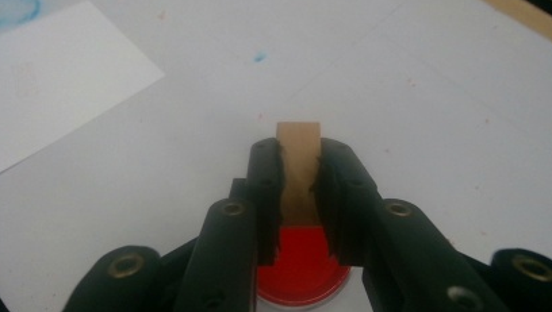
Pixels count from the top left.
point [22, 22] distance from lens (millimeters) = 231
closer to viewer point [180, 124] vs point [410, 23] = point [180, 124]
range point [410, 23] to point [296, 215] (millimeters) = 293
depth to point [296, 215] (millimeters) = 99
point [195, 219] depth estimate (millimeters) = 184
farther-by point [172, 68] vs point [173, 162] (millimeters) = 34
